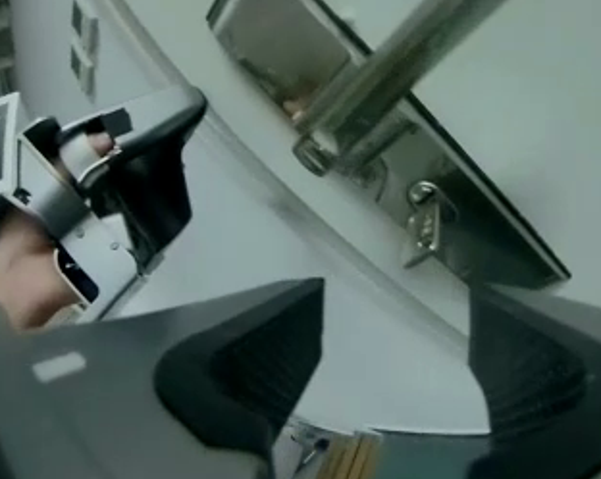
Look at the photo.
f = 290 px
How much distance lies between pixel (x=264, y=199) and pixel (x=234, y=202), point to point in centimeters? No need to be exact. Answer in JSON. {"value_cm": 5}
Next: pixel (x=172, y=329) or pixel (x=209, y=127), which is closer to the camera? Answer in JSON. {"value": "pixel (x=172, y=329)"}
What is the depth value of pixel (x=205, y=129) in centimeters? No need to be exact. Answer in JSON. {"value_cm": 38}
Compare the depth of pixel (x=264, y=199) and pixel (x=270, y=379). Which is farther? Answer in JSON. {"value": "pixel (x=264, y=199)"}
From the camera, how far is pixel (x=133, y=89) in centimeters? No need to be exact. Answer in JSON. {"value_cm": 42}
